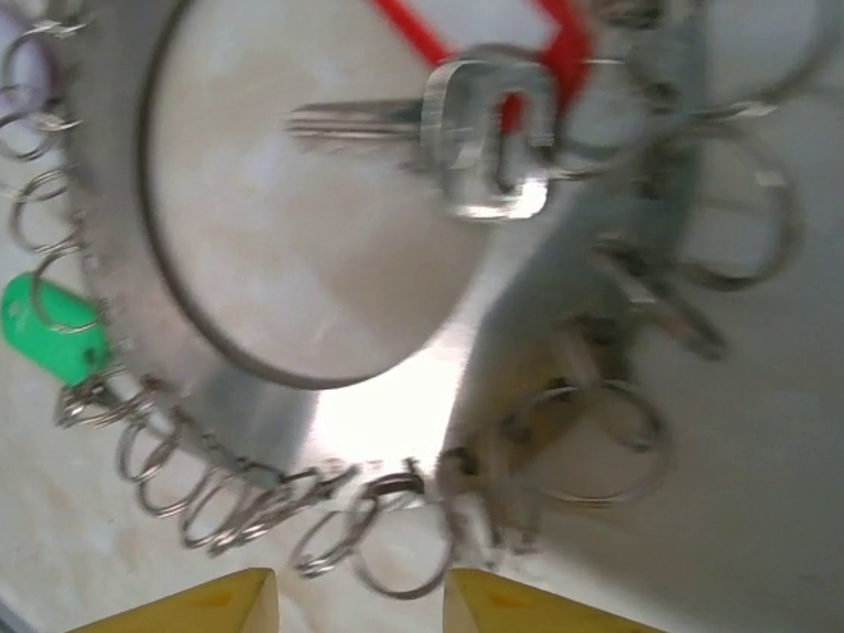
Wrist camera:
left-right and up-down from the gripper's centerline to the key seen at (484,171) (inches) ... right by 1 / up by 2
